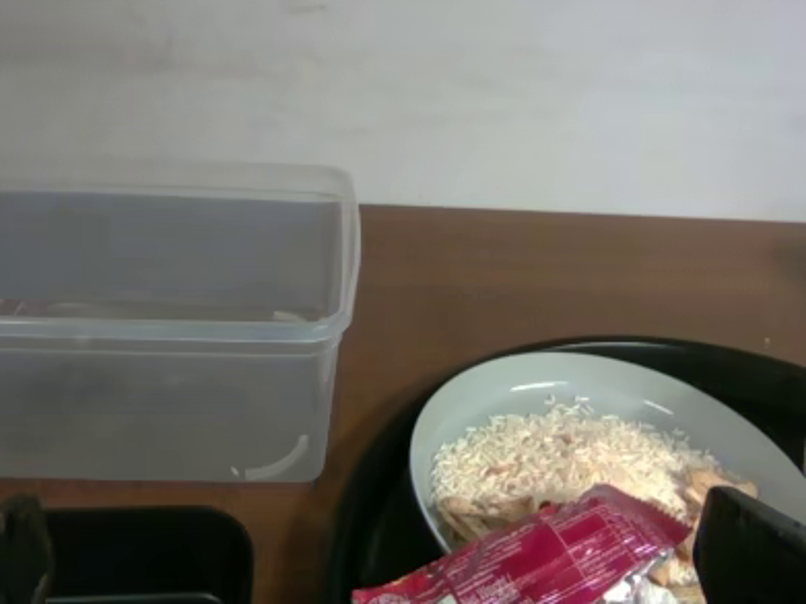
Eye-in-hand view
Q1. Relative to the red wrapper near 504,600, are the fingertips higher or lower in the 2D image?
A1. higher

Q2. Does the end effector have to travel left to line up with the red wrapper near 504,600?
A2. nope

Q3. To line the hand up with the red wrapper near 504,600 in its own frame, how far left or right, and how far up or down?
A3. 0.045 meters right, 0.131 meters down

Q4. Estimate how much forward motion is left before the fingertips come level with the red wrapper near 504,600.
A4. 0.094 meters

